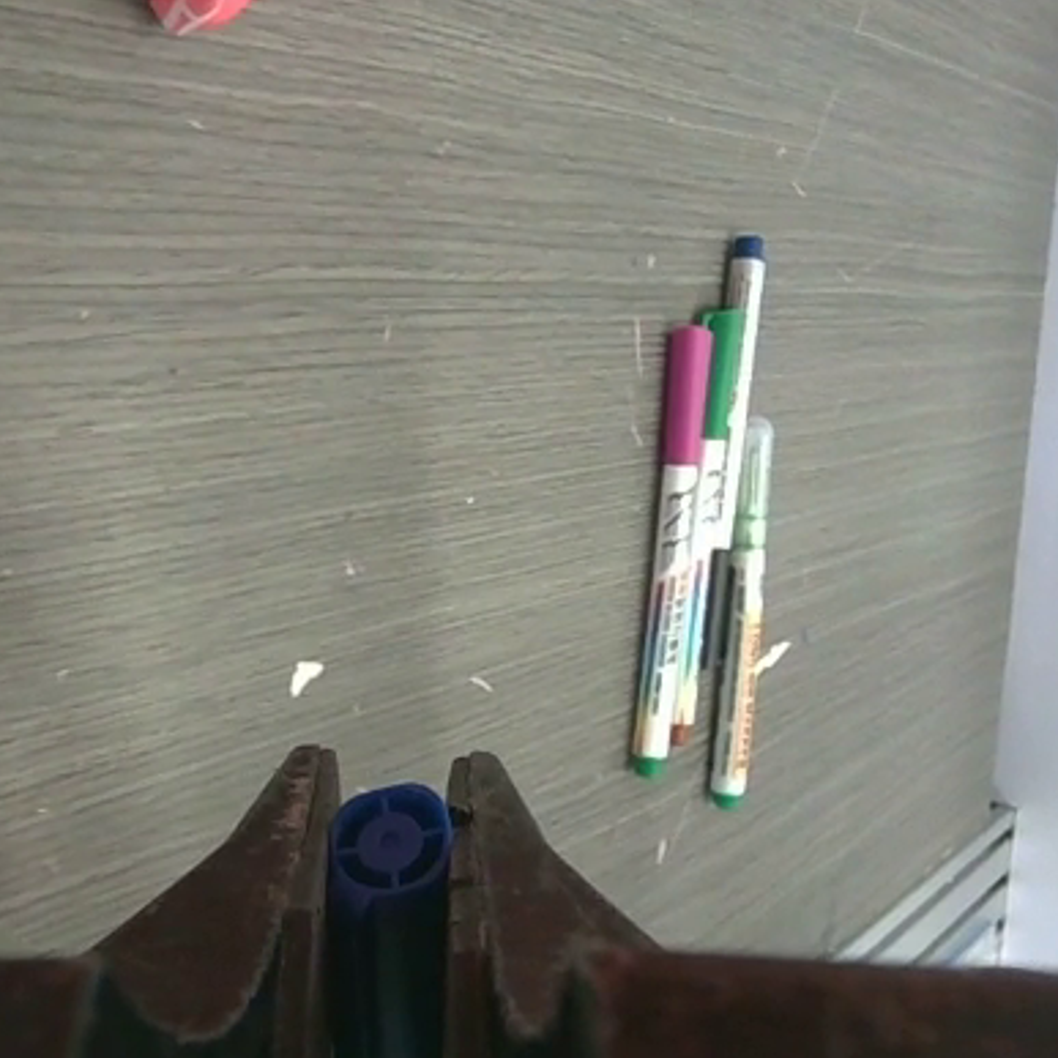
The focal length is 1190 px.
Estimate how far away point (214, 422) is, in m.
0.245
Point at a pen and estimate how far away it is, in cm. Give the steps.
Pixel: (693, 340)
Opposite edges: (651, 775), (693, 326)
Size in the image = sqrt((693 - 651)^2 + (775 - 326)^2) = 451 px
Real size ≈ 13.9 cm
Distance from the camera = focal length * real size / size in the image = 1190 * 13.9 / 451 = 36.7 cm
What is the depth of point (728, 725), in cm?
41.1
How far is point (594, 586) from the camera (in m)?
0.351
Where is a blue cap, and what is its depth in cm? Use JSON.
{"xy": [395, 832], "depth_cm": 11.0}
